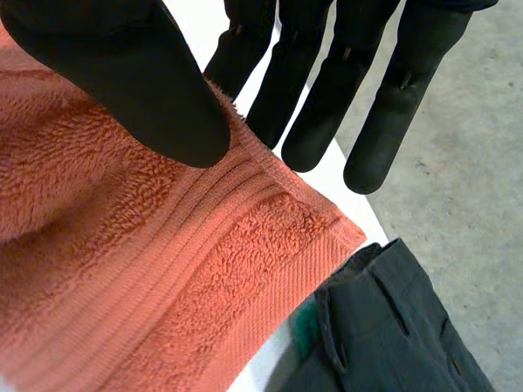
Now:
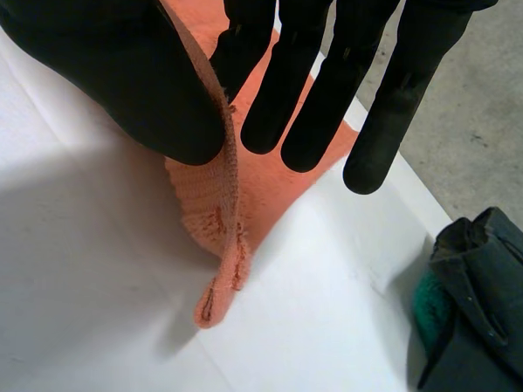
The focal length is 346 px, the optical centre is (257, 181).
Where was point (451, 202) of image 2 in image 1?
[389, 222]
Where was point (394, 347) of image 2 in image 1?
[261, 359]
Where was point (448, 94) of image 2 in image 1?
hidden
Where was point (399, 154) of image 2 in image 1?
hidden
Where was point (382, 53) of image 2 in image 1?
hidden
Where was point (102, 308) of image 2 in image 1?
out of view
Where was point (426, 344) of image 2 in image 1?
[298, 358]
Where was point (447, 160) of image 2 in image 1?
[392, 181]
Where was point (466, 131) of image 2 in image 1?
[413, 156]
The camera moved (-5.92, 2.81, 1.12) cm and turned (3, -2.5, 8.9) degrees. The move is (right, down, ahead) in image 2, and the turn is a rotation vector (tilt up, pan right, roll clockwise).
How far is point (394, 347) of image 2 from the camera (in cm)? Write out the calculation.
Same point in image 1: (261, 359)
Lens distortion: small
With the camera's turn undone = (261, 359) rotated by (-3, 2.5, -8.9) degrees = (306, 379)
Shift in x = 306 - 394 = -88 px
Pixels from centre = 306 - 257 = 49 px
Depth = (focal length * move right - pixels from centre * move ahead) / shift = (346 * (-5.92) - 49 * 1.12) / (-88) = (-2048.32 - 54.88) / (-88) = -2103.2 / (-88) = 23.9 cm
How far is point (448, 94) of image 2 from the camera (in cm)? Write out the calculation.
Same point in image 1: hidden, so can't triangulate
Estimated depth ~ 54.5 cm
